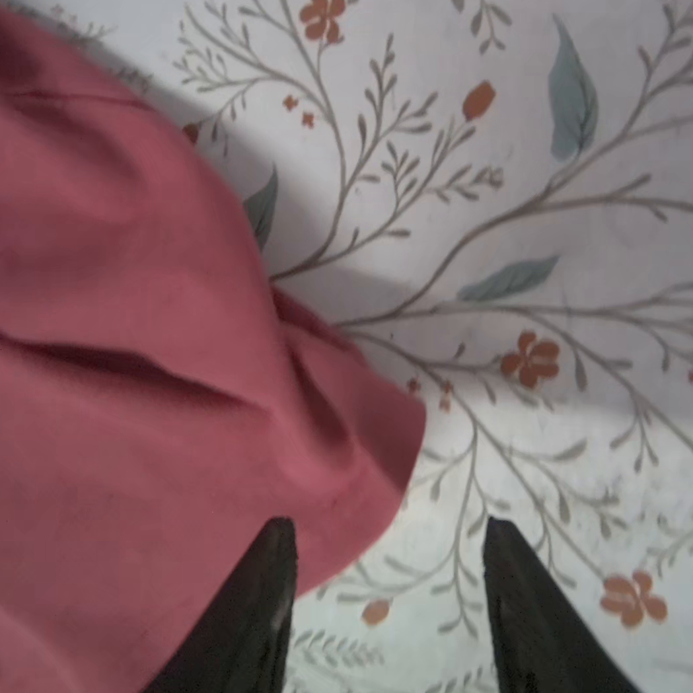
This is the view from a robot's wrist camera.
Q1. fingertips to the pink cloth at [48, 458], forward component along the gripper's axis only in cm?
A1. Approx. 4.4 centimeters.

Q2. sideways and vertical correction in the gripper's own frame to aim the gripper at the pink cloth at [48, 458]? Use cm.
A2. 10.9 centimeters to the left, then 2.1 centimeters down.

